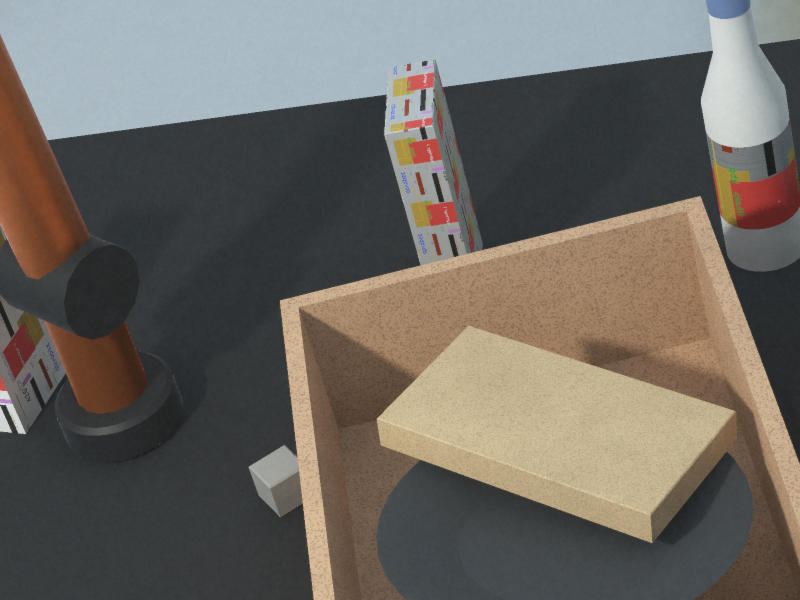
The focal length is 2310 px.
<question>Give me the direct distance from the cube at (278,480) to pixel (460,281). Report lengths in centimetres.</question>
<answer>19 cm</answer>
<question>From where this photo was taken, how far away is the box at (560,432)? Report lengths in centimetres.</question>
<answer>145 cm</answer>
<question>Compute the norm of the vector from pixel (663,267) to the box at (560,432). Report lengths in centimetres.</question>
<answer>22 cm</answer>
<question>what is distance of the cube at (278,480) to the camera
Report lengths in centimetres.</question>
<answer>160 cm</answer>
